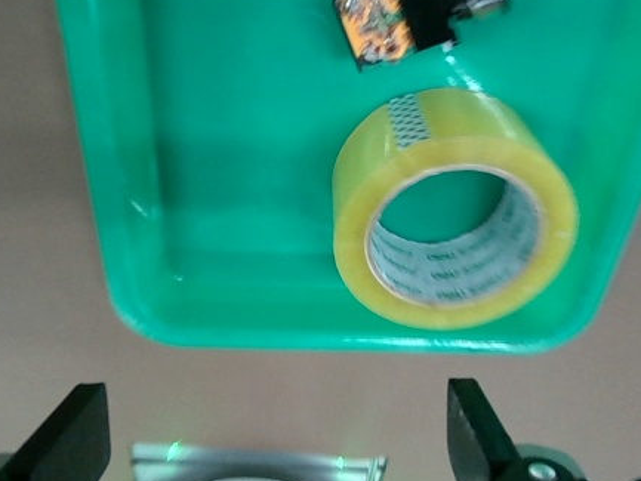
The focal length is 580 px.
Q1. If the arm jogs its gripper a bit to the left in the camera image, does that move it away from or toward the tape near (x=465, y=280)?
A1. away from

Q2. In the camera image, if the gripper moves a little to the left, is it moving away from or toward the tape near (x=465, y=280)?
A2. away from

